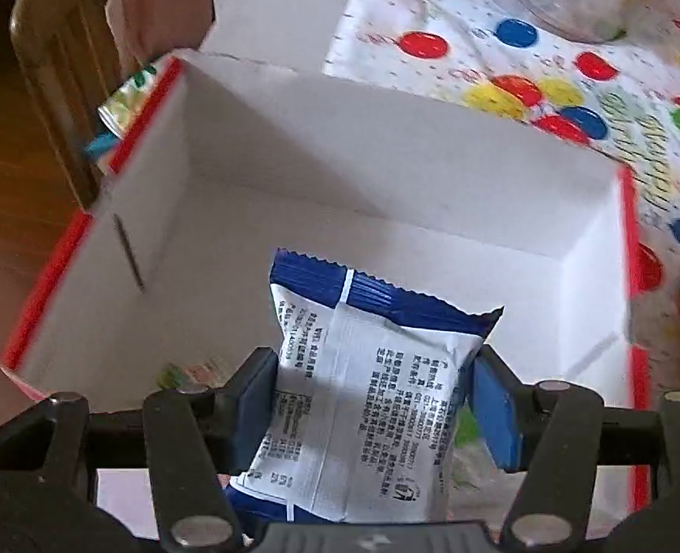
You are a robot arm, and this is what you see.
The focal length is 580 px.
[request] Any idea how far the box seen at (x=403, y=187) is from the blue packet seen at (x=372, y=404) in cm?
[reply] 25.2 centimetres
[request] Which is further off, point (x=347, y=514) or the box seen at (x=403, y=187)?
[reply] the box seen at (x=403, y=187)
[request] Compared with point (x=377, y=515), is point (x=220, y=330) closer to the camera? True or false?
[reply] false
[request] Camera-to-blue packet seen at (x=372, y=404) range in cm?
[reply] 14.0 centimetres
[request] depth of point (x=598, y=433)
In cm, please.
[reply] 8.3 centimetres
